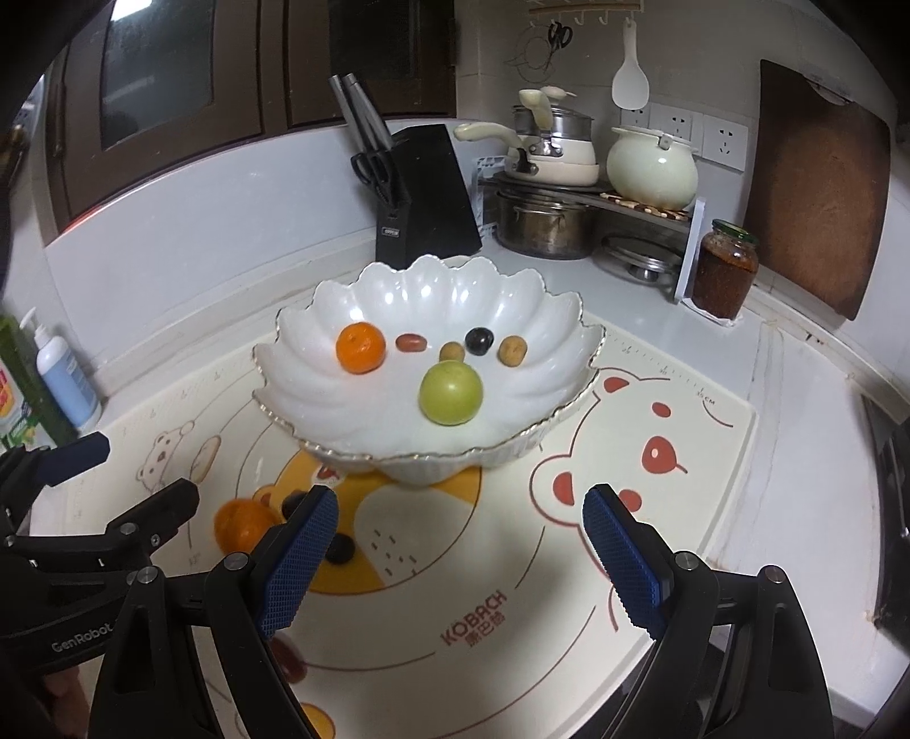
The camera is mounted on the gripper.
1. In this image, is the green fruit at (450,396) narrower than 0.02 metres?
nope
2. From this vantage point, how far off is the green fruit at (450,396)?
0.253 metres
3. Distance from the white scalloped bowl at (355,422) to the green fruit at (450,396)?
0.084 metres
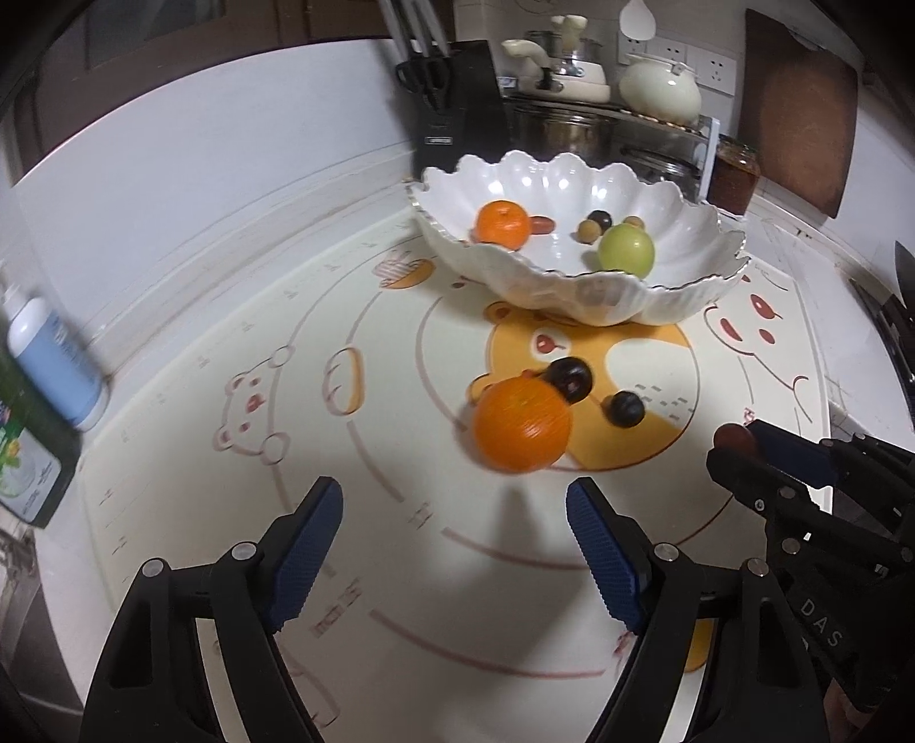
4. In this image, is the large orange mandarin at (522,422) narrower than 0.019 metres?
nope
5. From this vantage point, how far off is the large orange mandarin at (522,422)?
0.145 metres
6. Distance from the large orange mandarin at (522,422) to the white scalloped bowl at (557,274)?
0.080 metres
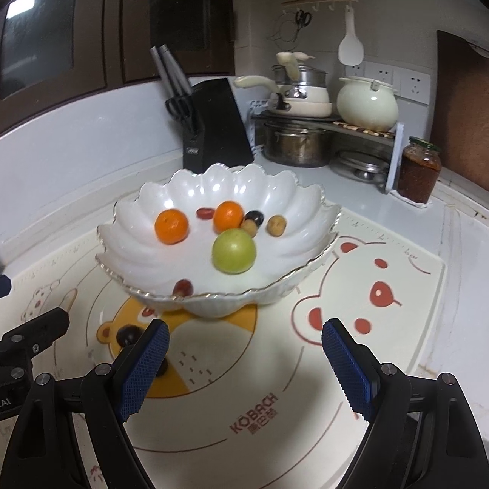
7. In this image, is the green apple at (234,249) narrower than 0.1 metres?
yep
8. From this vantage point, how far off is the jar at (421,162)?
0.360 metres
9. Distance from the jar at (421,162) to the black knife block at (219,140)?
0.446 metres
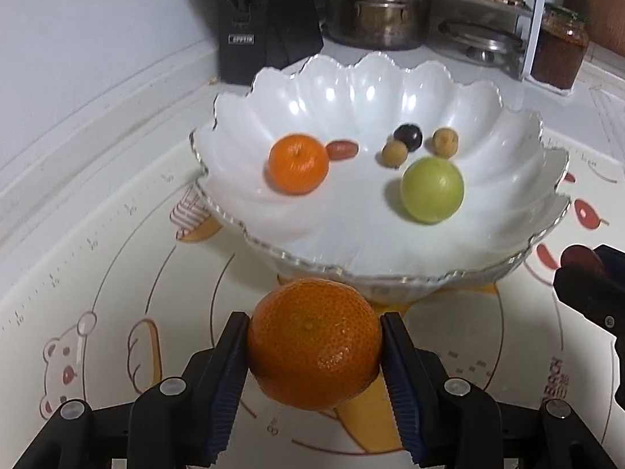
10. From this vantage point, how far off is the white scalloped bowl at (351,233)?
0.255 metres
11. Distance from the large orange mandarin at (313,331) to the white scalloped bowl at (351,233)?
0.160 metres
